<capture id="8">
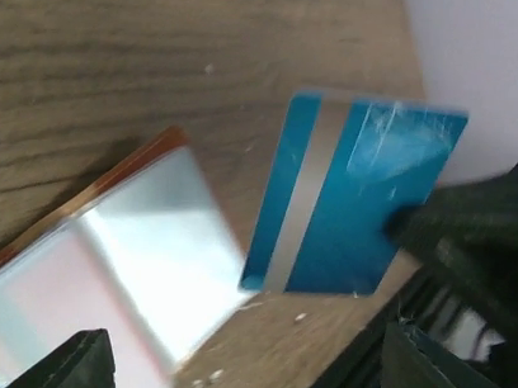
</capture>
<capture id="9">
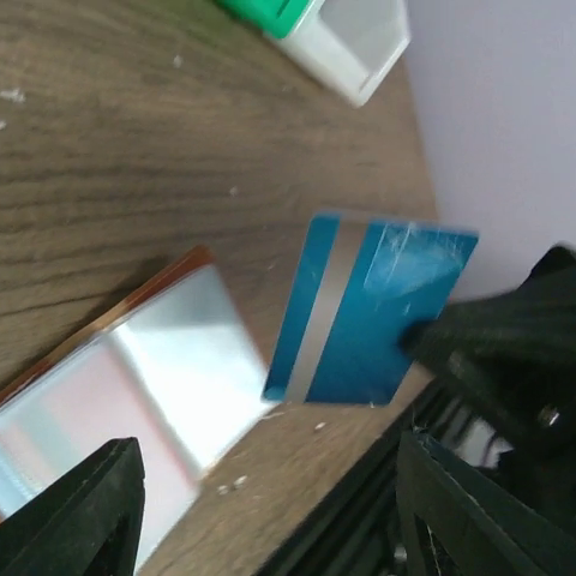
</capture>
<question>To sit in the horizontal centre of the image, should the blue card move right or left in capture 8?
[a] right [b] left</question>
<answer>b</answer>
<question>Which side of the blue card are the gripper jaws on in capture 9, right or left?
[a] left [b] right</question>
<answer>a</answer>
